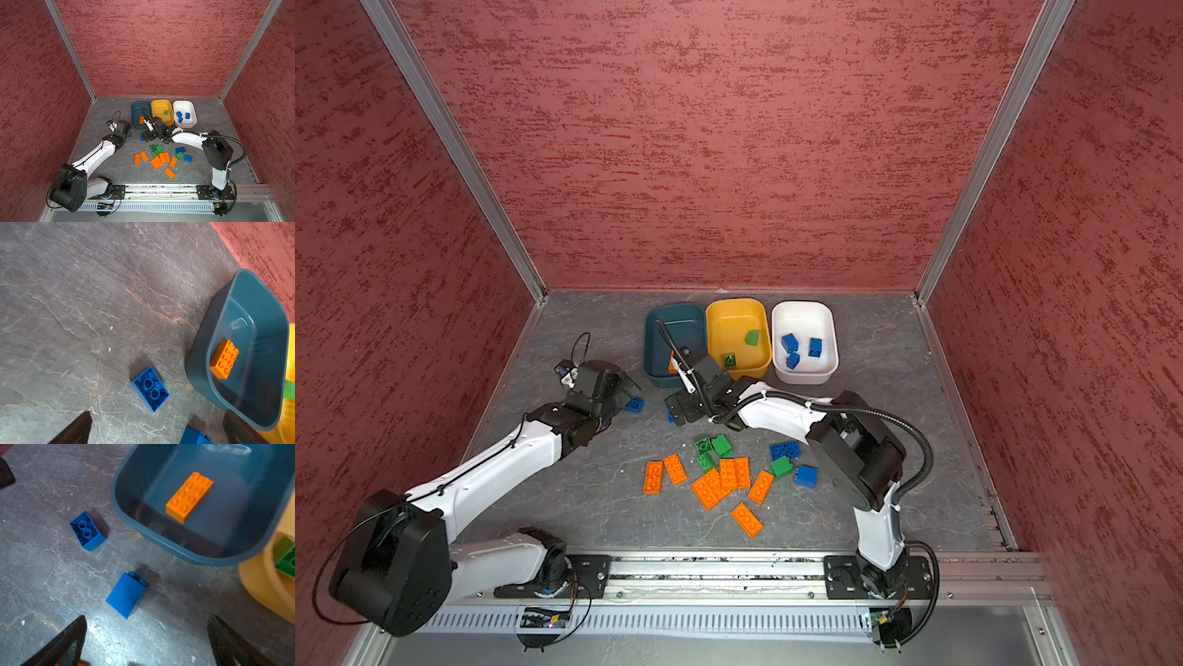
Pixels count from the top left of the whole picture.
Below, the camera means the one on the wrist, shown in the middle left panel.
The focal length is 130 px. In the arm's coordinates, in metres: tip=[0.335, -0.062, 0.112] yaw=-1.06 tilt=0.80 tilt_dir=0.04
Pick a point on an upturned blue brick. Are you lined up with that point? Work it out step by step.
Upturned blue brick: at (151, 389)
Spot straight below the gripper: (124, 397)
Gap right in the image ≈ 0.032 m
Gap up in the image ≈ 0.010 m
Image right, in the arm's axes = (cos(yaw), sin(yaw)) = (cos(-1.06), sin(-1.06)) = (0.489, -0.872)
Image up, in the arm's axes = (-sin(yaw), cos(yaw)) = (0.872, 0.489)
Move = gap right × image right + gap up × image up = 0.032 × (0.489, -0.872) + 0.010 × (0.872, 0.489) = (0.024, -0.023) m
New position = tip + move = (0.335, -0.062) + (0.024, -0.023) = (0.359, -0.085) m
Distance to move = √(0.024² + (-0.023)²) = 0.033 m
Lined up (within 0.02 m)? 0.033 ≥ 0.02, so no
